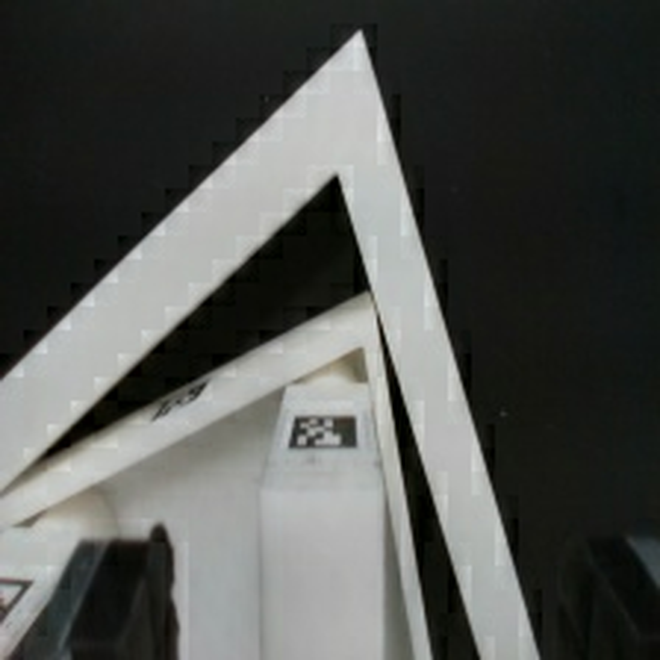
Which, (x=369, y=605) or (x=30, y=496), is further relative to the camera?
(x=30, y=496)

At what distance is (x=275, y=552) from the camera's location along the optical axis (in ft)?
0.370

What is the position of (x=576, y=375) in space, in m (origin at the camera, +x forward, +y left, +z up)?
(0.200, -0.103, -0.012)

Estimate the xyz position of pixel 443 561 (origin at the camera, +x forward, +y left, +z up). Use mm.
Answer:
(207, -48, -59)

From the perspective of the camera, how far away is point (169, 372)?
202 mm

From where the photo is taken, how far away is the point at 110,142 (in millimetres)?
194

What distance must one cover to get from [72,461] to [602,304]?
0.218 metres

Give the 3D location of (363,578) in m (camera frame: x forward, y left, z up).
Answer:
(0.113, -0.007, -0.035)

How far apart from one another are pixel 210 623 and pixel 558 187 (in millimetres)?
184

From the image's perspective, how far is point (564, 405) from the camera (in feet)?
0.660

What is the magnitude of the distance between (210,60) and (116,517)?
11.8cm

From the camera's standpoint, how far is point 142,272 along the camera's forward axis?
17.1cm

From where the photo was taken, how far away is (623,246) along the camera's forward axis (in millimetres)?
195

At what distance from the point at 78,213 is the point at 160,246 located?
0.053m

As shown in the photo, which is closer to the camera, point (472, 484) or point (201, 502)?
point (472, 484)

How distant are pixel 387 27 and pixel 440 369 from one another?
8.1cm

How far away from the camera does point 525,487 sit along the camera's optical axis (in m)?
0.205

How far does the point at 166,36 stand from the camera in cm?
19.0

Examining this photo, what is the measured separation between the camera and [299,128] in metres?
0.166

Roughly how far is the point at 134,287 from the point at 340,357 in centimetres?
7.7

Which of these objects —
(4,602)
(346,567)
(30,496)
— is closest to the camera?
(346,567)

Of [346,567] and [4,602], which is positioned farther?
[4,602]

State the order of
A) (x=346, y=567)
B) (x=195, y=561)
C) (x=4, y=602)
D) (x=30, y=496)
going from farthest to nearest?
(x=195, y=561), (x=30, y=496), (x=4, y=602), (x=346, y=567)
